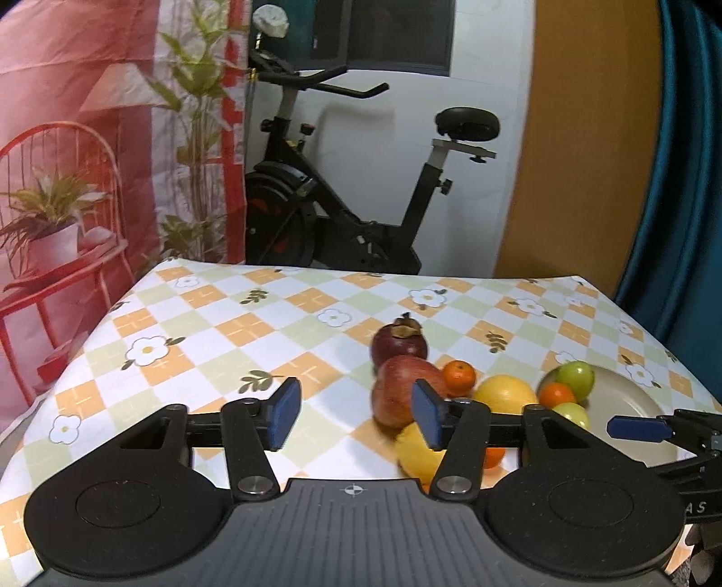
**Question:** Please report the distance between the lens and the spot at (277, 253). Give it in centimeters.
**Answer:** It's 128.5 cm away.

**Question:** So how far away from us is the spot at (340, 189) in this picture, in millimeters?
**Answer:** Close to 1383 mm.

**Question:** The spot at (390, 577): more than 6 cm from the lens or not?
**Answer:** no

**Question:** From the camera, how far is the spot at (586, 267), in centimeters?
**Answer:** The camera is 62.6 cm from the spot at (586, 267).

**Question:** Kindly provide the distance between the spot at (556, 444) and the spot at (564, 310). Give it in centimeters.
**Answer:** 52.0 cm

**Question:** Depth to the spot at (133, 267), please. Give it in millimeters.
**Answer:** It's roughly 772 mm from the lens.

